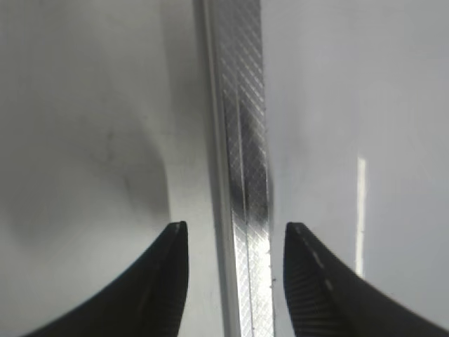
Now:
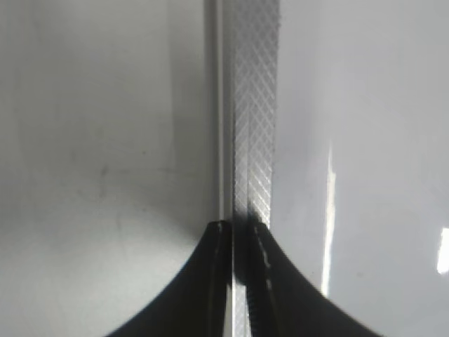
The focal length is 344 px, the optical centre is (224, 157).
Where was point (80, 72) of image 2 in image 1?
[83, 43]
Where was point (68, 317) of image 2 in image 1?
[87, 269]
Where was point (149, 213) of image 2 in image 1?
[154, 174]
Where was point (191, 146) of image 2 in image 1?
[187, 109]
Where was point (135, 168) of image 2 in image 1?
[138, 131]
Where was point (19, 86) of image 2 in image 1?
[31, 58]
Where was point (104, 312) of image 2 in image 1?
[120, 265]
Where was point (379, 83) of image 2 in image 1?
[366, 41]
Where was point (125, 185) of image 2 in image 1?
[130, 147]
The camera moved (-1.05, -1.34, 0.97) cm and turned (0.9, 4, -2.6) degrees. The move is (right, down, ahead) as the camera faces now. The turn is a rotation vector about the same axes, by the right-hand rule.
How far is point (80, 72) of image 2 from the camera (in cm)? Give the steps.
Same point in image 1: (83, 43)
Lens distortion: small
Without the rotation = (83, 43) rotated by (-0.9, -4, 2.6) degrees = (60, 39)
Parallax in y = 39 - 72 = -33 px
Pixels from centre = 39 - 157 = -118 px
Depth = (focal length * move down - pixels from centre * move ahead) / parallax = (344 * (-1.34) - (-118) * 0.97) / (-33) = (-460.96 - (-114.46)) / (-33) = -346.5 / (-33) = 10.5 cm
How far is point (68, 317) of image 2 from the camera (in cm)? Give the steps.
Same point in image 1: (87, 269)
Lens distortion: small
Without the rotation = (87, 269) rotated by (-0.9, -4, 2.6) degrees = (52, 272)
Parallax in y = 272 - 317 = -45 px
Pixels from centre = 272 - 157 = 115 px
Depth = (focal length * move down - pixels from centre * move ahead) / parallax = (344 * (-1.34) - 115 * 0.97) / (-45) = (-460.96 - 111.55) / (-45) = -572.51 / (-45) = 12.7 cm
